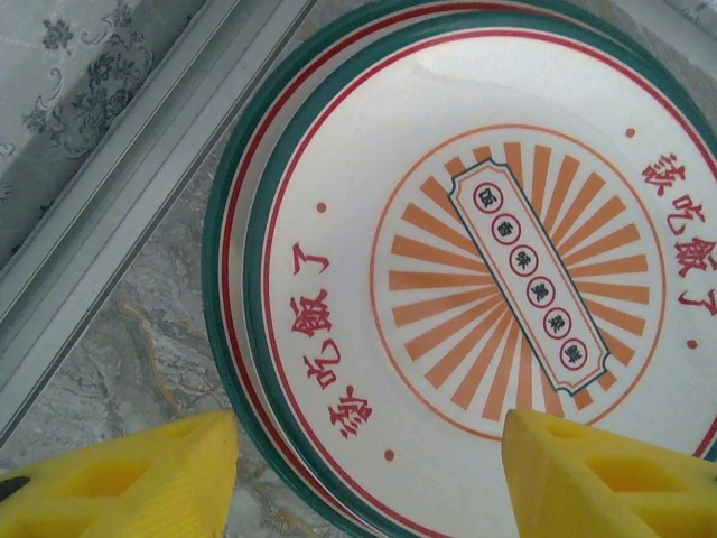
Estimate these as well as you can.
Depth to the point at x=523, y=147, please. Maybe 15.7cm.
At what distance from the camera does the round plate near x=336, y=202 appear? It's 14.1cm away.
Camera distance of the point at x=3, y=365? About 15.8cm.
